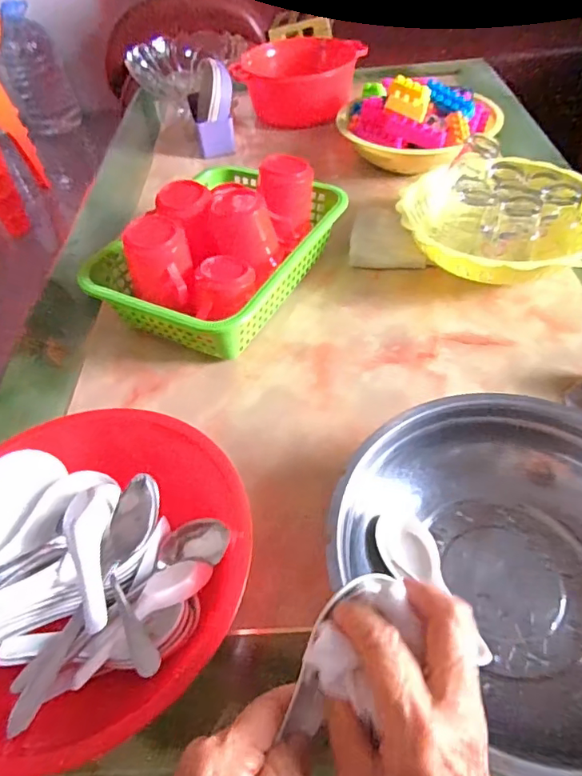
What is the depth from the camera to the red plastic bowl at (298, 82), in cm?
98.3
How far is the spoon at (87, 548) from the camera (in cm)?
37.9
